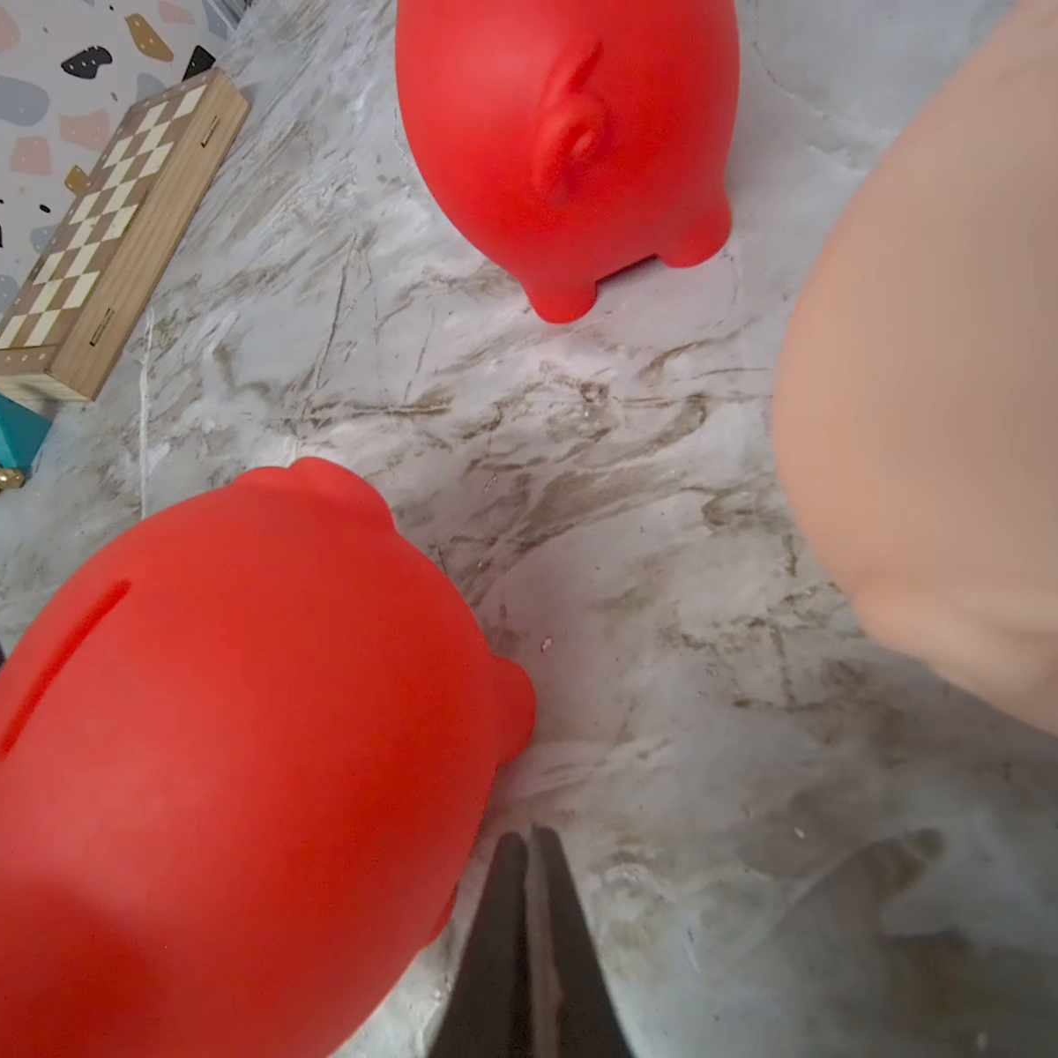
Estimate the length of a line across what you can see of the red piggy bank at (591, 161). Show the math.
Physical size ≈ 9.0 cm
Edge pixels: (415, 161), (726, 161)
Size in the image = 726 - 415 = 311 px
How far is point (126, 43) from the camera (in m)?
0.541
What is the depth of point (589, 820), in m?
0.151
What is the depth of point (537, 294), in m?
0.212
